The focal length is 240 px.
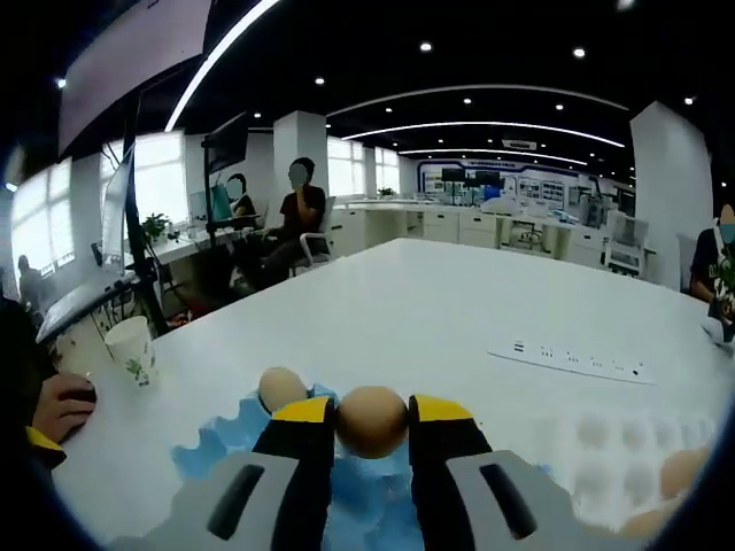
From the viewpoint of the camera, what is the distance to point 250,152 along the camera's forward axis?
3.947 metres

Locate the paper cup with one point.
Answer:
[131, 348]

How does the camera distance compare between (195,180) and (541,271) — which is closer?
(541,271)

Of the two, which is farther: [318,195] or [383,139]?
[383,139]

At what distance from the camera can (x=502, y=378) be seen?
224 mm

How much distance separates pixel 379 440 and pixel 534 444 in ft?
0.527

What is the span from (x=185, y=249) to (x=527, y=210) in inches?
135.04

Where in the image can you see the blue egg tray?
(207,447)

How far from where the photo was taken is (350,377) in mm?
251

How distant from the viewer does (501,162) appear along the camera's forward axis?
4.968m

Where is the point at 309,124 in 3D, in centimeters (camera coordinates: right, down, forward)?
(-107.6, -278.9, 346.1)

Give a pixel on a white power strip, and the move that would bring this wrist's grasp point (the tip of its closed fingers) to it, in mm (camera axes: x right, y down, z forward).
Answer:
[572, 359], offset (251, 43, 96)

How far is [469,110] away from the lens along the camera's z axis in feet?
11.419

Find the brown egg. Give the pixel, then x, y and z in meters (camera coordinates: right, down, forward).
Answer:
[373, 420], at (0.001, 0.058, 0.091)

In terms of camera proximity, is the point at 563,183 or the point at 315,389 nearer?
the point at 315,389

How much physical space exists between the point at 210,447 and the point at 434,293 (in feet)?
1.389

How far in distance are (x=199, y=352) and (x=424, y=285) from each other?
43.0cm

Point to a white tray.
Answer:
[619,454]

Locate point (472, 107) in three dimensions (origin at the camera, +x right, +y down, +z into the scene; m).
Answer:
(1.864, -3.265, 3.292)

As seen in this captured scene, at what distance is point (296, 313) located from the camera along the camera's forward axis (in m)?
0.394

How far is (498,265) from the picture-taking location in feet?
1.975

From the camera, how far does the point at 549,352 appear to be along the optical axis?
24.7 centimetres
